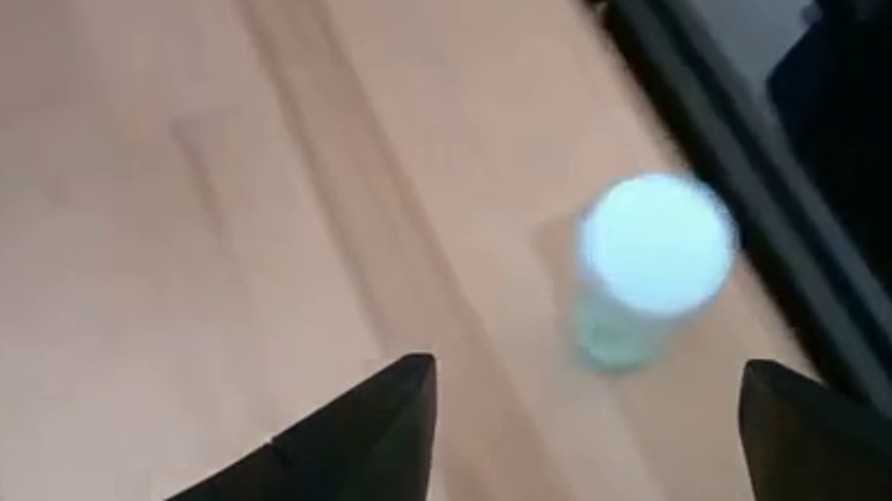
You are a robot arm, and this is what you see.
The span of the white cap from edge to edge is 1.1 inches.
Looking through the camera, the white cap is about 5.3 inches away.
